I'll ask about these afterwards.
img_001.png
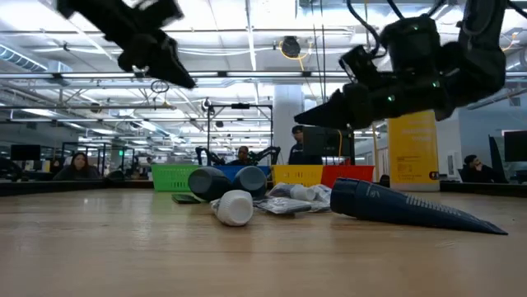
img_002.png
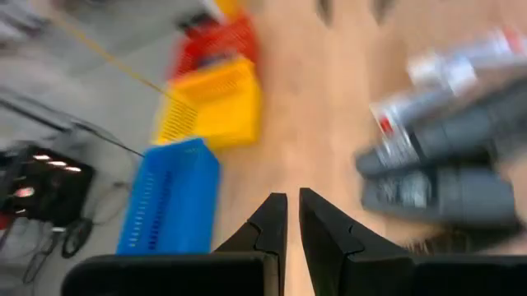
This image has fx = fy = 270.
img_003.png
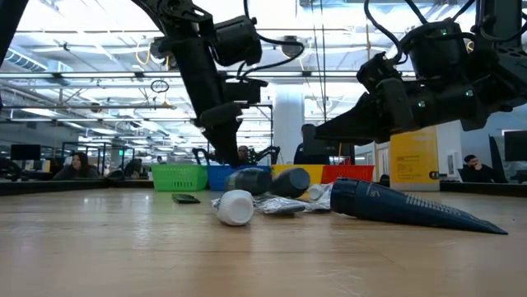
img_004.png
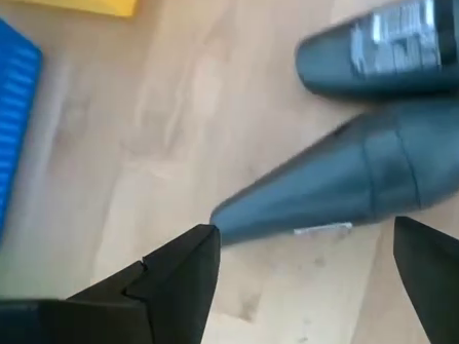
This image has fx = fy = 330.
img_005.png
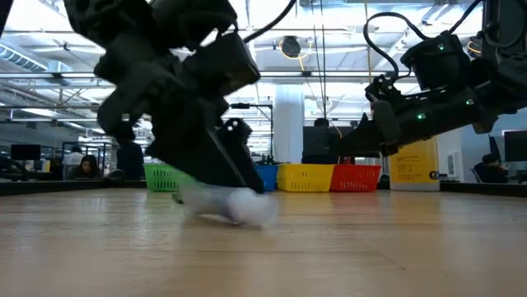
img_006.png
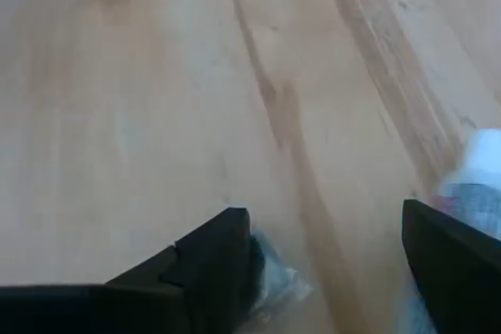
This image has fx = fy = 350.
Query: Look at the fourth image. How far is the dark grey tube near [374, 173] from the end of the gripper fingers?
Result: Estimated at 0.033 m.
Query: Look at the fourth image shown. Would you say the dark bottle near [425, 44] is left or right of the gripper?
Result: From what I can see, right.
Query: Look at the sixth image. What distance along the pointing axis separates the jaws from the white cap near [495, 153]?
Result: Roughly 0.020 m.
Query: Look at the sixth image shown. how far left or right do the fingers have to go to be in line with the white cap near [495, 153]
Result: My estimate is 0.063 m right.
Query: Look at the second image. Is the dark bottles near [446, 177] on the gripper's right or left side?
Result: That's right.
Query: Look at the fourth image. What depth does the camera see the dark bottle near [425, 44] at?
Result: I'd estimate 0.119 m.
